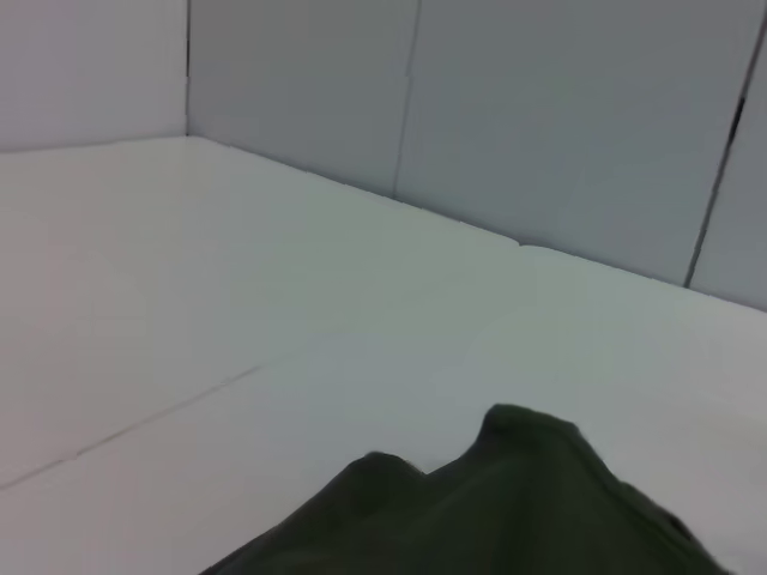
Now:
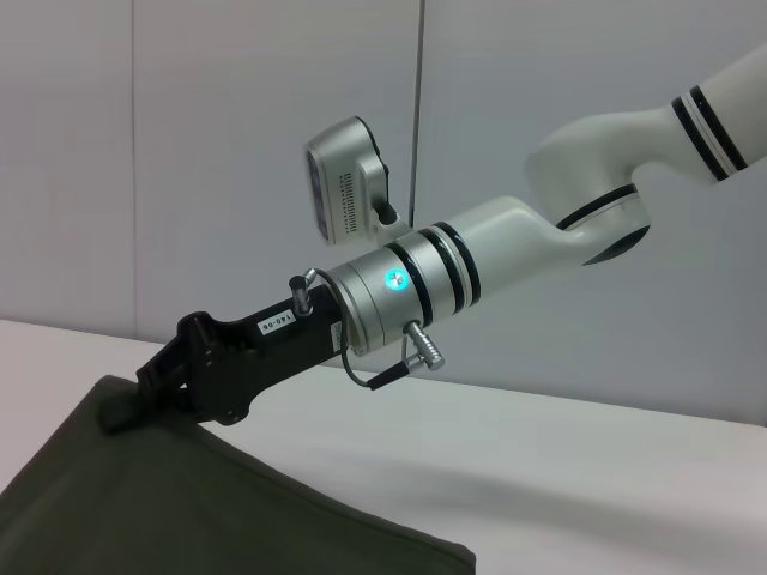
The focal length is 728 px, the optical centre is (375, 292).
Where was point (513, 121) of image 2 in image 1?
out of view
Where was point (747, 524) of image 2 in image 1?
out of view
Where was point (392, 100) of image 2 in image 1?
out of view
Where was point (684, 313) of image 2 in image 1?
out of view
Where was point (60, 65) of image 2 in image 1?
out of view
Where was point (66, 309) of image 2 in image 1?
[331, 158]
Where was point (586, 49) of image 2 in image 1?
out of view
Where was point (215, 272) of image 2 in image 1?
[489, 142]
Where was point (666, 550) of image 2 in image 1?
out of view
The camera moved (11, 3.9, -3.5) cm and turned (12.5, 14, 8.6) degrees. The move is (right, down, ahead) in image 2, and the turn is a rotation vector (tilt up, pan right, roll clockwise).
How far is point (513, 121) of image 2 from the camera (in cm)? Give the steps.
In image 1: out of view, so can't triangulate
Depth ≈ 80.1 cm
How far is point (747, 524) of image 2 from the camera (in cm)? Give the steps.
In image 1: out of view, so can't triangulate
Depth ≈ 53.7 cm
